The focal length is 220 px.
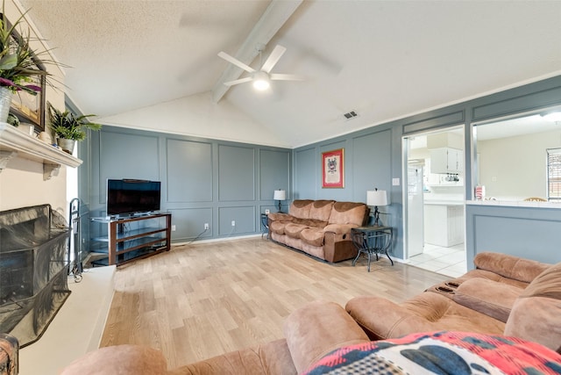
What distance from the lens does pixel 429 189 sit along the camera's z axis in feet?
18.2

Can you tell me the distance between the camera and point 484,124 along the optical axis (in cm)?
278

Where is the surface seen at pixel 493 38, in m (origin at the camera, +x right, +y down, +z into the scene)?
(2.04, -1.43, 2.11)

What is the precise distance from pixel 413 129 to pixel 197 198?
427 cm

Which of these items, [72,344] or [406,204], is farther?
[406,204]

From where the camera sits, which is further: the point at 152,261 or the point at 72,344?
the point at 152,261

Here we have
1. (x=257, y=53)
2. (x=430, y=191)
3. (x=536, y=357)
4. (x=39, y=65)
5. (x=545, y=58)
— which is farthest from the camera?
(x=430, y=191)

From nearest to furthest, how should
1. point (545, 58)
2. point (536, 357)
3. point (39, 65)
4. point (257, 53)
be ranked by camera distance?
point (536, 357) → point (39, 65) → point (545, 58) → point (257, 53)

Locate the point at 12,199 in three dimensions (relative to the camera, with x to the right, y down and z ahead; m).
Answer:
(-1.74, 0.08, 1.43)

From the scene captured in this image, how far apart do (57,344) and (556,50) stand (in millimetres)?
4568

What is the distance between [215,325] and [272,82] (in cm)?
374

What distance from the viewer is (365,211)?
3.88m

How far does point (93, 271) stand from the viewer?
249cm

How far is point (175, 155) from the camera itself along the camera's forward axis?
4.63m

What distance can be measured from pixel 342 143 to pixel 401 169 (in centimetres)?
141

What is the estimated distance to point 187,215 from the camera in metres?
4.70

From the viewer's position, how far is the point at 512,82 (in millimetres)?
2486

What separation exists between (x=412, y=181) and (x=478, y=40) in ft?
7.09

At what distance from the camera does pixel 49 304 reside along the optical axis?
1.59 metres

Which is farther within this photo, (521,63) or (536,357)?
(521,63)

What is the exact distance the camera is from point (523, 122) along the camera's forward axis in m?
4.02

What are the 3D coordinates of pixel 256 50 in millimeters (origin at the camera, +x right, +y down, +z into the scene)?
(-337, -1911, 3084)

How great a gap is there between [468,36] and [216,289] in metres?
3.76
